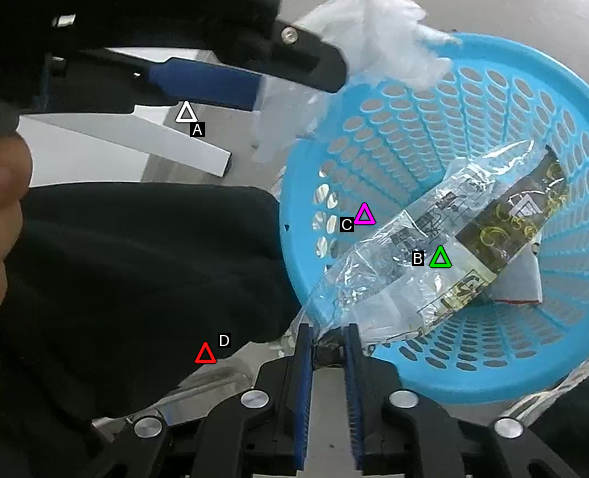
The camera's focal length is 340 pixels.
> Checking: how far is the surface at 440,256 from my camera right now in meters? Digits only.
0.144
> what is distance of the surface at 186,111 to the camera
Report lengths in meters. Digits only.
0.665
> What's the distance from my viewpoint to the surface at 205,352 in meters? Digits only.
0.277
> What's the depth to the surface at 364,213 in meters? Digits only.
0.347
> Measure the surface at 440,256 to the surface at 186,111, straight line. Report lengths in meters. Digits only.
0.659
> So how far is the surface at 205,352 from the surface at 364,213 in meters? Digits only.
0.205
